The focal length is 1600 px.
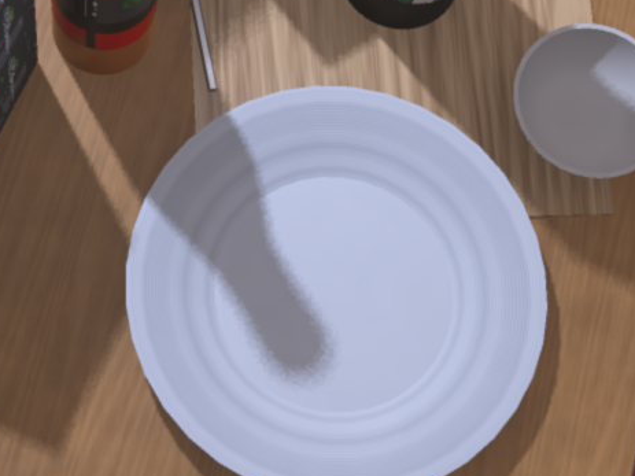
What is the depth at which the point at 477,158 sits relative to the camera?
3.086ft

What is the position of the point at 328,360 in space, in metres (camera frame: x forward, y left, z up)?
(0.911, -0.006, -0.069)

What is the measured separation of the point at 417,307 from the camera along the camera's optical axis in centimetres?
92.7

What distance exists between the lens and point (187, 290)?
0.904 metres

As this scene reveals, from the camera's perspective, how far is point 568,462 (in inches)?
36.35

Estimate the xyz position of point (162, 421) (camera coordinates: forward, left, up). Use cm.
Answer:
(89.4, 8.7, -10.3)

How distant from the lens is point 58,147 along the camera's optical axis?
36.44 inches

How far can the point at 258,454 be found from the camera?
0.881 meters

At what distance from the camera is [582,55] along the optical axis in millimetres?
974

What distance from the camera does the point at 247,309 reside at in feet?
2.991

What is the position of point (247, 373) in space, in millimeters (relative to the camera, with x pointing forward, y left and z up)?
(902, 39, -77)

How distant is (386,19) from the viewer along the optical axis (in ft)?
3.159
